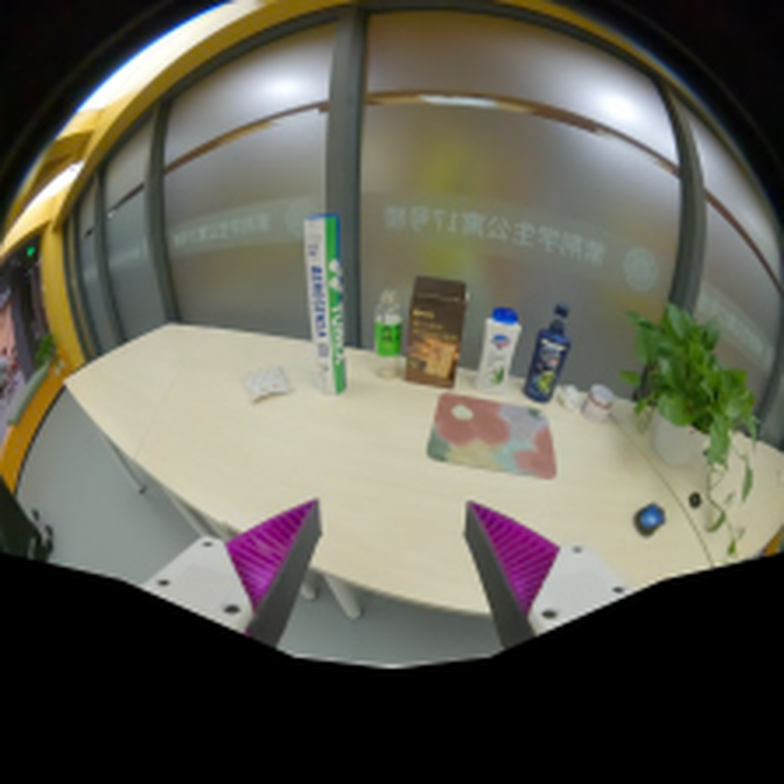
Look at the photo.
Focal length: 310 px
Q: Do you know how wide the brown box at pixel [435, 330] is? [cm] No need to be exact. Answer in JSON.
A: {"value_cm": 11}
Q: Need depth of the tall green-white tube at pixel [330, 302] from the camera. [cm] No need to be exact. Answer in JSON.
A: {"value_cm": 56}
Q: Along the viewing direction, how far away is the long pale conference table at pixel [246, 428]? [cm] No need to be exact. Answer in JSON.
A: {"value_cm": 59}
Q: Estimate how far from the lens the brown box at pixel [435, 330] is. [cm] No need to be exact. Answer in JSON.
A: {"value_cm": 64}
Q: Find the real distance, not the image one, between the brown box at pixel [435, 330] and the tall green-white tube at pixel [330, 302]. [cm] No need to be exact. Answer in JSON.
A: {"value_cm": 23}
